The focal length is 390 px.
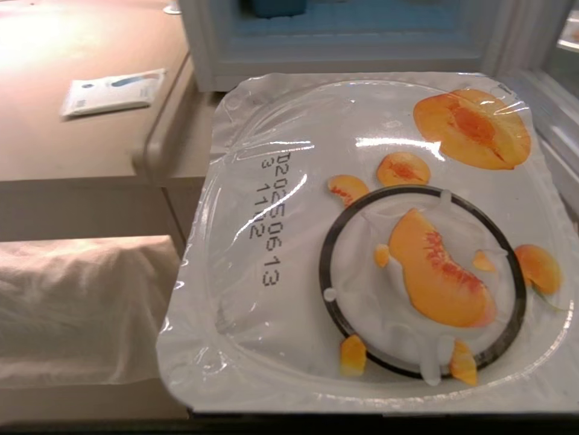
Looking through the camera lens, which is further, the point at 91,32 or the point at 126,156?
the point at 91,32

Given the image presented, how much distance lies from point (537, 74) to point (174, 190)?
393 mm

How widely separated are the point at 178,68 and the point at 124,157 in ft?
0.527

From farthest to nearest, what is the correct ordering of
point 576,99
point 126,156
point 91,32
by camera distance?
1. point 91,32
2. point 126,156
3. point 576,99

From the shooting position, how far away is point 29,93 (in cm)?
55.2

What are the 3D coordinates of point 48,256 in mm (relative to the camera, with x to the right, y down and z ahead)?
(-440, 72, 757)

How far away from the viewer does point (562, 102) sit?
13.26 inches

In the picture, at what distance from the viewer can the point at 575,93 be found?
13.42 inches

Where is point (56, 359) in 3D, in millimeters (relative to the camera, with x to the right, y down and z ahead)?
(-451, 277, 800)

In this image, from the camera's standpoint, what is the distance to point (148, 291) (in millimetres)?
731

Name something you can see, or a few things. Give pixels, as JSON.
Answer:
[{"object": "cup", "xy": [393, 241]}]

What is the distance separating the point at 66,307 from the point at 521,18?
2.732ft

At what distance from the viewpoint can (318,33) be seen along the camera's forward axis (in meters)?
0.515

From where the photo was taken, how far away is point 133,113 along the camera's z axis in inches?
19.62

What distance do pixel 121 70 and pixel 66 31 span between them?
0.218 m

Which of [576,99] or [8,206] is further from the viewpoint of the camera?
[8,206]

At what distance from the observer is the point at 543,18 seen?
0.345 m

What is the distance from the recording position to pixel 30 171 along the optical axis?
1.419 ft
